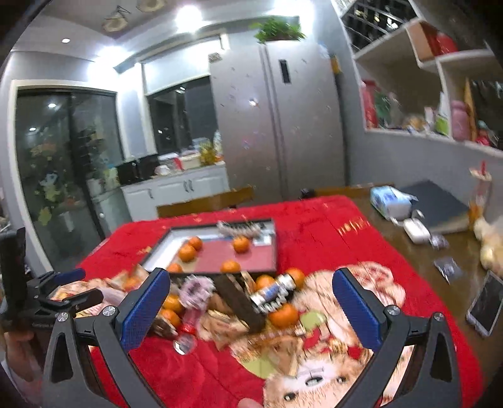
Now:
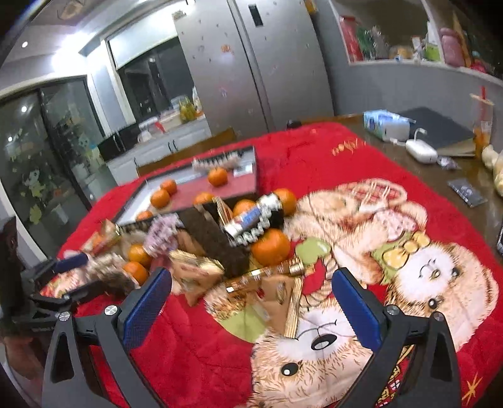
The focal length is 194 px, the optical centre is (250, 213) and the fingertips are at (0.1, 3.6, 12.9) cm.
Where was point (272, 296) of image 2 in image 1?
[284, 350]
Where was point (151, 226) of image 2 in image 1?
[184, 282]
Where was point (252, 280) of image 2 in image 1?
[268, 337]
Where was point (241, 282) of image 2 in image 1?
[259, 337]
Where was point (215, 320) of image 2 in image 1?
[238, 362]
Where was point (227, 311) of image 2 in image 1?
[247, 356]
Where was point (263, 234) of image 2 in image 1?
[280, 307]
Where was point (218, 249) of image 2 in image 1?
[245, 313]
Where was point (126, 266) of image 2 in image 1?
[162, 312]
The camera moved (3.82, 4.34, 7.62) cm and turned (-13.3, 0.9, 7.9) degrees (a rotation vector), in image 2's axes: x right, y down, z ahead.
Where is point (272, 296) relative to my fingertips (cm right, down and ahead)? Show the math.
In image 1: (284, 350)
Lens distortion: too large to triangulate
Estimated depth ≈ 13.9 cm
Right of the camera ≈ 1.7 cm
Down from the camera ≈ 6.4 cm
Offset = (right, down, depth) - fingertips = (1.7, 6.4, 13.9) - (0.1, 3.6, 12.9) = (1.6, 2.8, 1.0) cm
Between the fingers? no
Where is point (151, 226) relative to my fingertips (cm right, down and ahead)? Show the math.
In image 1: (184, 282)
Lens distortion: too large to triangulate
Estimated depth ≈ 26.5 cm
Right of the camera ≈ -15.0 cm
Down from the camera ≈ 2.1 cm
Offset = (right, down, depth) - fingertips = (-15.0, 2.1, 26.5) - (0.1, 3.6, 12.9) = (-15.1, -1.5, 13.6) cm
Between the fingers? no
